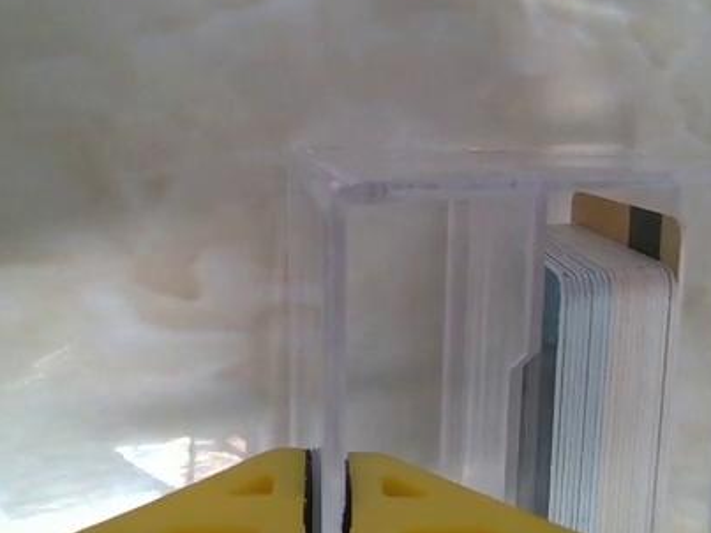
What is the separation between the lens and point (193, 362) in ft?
0.45

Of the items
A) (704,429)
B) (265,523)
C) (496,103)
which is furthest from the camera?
(704,429)

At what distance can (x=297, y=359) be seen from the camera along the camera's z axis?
148 mm

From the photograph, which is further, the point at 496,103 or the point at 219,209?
the point at 496,103

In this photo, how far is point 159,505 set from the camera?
0.07 metres

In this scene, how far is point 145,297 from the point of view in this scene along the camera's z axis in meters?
0.13

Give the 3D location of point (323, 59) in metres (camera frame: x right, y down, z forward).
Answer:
(-0.006, -0.040, 0.133)

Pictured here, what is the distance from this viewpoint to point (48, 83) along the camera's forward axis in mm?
110

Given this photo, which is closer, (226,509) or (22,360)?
(226,509)

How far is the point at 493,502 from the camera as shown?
7.7 centimetres

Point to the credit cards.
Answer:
(600, 383)

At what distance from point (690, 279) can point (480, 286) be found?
3.36 inches

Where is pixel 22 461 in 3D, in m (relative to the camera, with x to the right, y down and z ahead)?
(-0.060, 0.035, 0.124)

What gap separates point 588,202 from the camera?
0.552 feet

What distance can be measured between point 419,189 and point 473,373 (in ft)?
0.15

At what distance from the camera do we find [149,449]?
0.14 m

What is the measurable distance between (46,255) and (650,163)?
15.1cm

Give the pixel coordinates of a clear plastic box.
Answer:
(477, 297)
